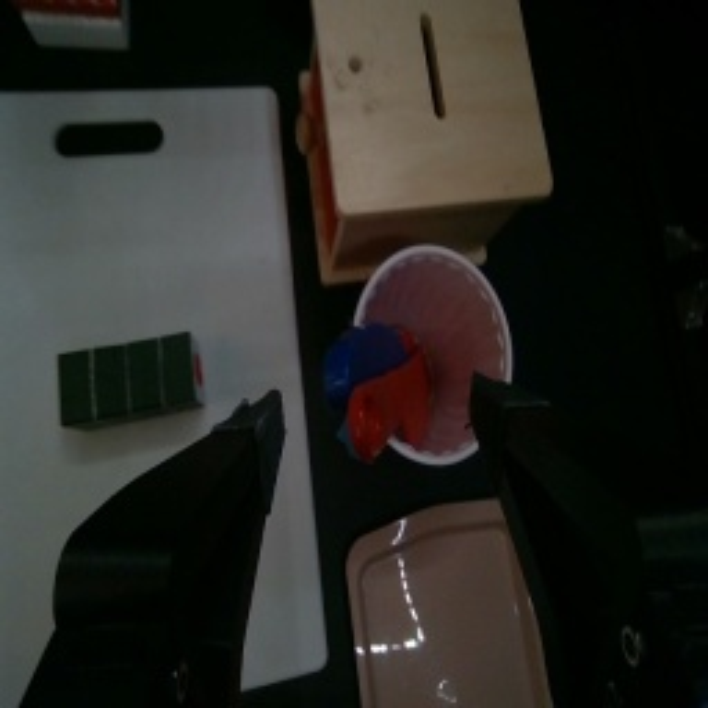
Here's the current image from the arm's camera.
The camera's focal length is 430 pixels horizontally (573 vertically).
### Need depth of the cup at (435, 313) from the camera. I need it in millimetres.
I'd say 333 mm.

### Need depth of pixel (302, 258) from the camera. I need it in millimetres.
I'd say 370 mm.

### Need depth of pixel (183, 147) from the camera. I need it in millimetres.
I'd say 364 mm.

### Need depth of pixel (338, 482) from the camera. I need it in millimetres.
I'd say 349 mm.

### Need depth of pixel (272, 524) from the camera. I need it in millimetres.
I'd say 334 mm.

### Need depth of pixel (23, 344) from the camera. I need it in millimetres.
I'd say 320 mm.

